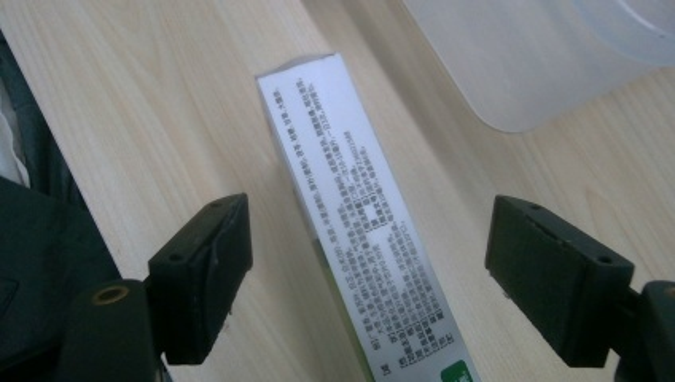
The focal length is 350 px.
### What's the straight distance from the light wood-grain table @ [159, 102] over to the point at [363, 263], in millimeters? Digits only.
160

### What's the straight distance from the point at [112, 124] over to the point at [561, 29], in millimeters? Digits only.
259

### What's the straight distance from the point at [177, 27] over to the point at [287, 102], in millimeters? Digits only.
141

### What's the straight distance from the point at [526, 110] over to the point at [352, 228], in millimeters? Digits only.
171

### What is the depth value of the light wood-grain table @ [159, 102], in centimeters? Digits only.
19.6

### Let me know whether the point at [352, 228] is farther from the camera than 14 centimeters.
No

